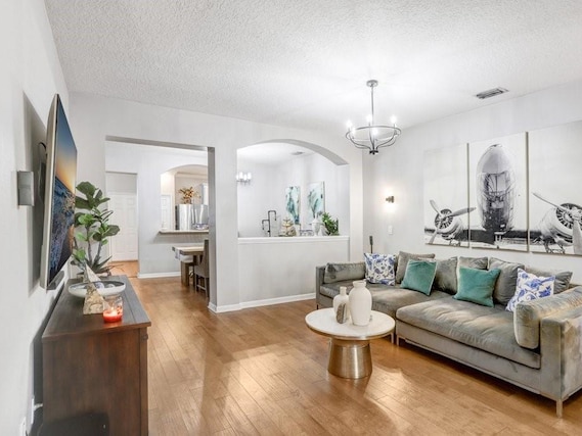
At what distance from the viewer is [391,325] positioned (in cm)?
290

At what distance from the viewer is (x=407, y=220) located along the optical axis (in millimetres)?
5296

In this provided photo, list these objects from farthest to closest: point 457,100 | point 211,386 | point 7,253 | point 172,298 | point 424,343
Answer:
point 172,298 → point 457,100 → point 424,343 → point 211,386 → point 7,253

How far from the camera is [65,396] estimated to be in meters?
1.82

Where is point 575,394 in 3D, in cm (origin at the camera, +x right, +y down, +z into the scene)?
(216, 134, 258)

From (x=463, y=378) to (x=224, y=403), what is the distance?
1.93m

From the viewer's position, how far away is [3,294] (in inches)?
48.9

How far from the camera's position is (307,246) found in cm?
570

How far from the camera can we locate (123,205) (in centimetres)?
1046

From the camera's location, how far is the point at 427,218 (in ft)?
16.3

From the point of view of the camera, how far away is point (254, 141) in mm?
5178

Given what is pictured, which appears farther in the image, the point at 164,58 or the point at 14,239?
the point at 164,58

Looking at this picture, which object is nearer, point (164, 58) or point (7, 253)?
point (7, 253)

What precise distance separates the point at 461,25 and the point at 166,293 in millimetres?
5717

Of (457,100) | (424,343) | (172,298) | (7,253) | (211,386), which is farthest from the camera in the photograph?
(172,298)

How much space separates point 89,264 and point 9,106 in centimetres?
192

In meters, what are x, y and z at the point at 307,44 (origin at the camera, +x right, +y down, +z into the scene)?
(0.13, -1.37, 2.78)

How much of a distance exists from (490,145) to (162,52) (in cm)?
371

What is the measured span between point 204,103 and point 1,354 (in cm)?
364

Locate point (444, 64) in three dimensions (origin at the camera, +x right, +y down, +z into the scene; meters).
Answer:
(1.38, -1.37, 3.10)

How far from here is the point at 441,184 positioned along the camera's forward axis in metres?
4.74

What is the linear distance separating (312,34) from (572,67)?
2459mm

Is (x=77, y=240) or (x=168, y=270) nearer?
(x=77, y=240)
